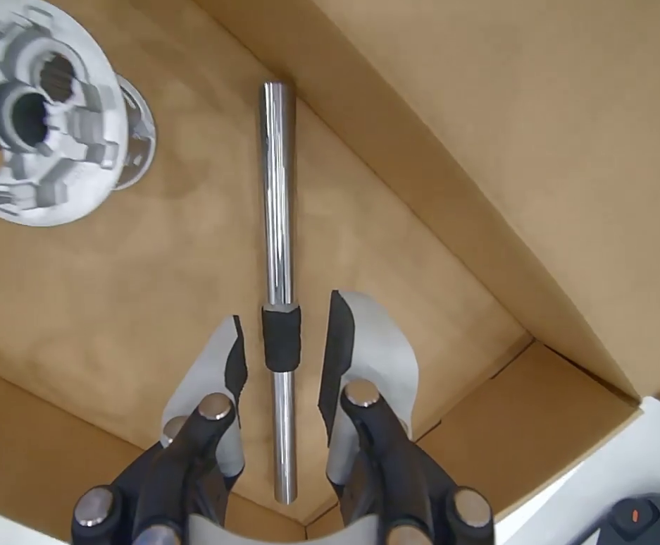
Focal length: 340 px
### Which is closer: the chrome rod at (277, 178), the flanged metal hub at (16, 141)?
the flanged metal hub

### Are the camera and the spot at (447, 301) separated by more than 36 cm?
nope

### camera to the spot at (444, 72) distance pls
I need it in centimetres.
around 9.0 cm

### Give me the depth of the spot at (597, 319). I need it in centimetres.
around 12.4 cm

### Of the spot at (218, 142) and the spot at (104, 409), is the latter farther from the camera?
yep

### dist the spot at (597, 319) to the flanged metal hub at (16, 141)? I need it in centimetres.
around 19.2 cm

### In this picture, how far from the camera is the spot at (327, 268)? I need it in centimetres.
around 16.6 cm

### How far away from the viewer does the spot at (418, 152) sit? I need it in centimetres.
around 10.7 cm

